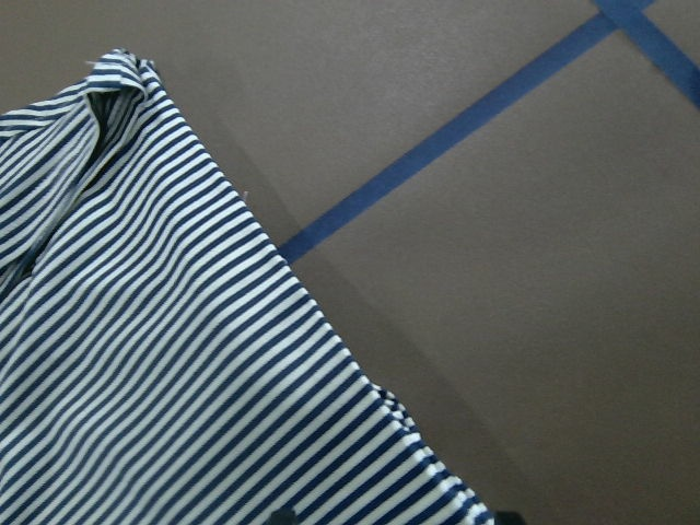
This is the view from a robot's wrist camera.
### Depth estimate for the spot at pixel x=418, y=313, please. (Unit: inches) Leave out the unit.
7.9

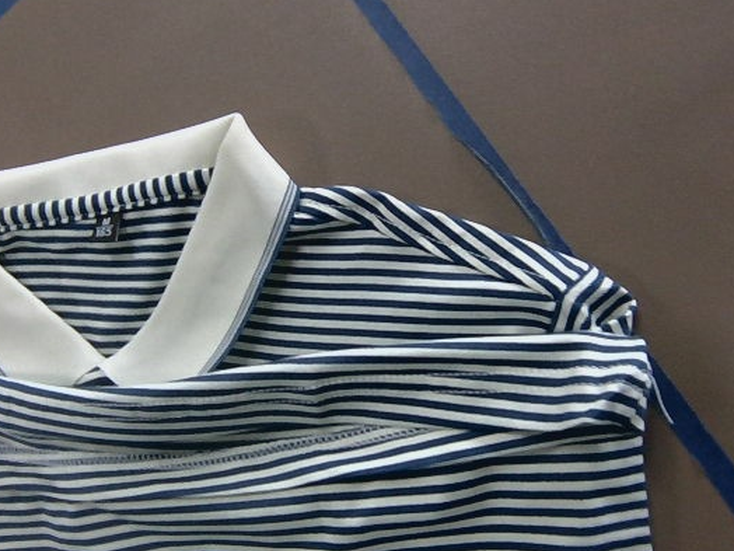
### Depth estimate for the spot at pixel x=31, y=203, please. (Unit: inches) Leave out the unit.
11.7

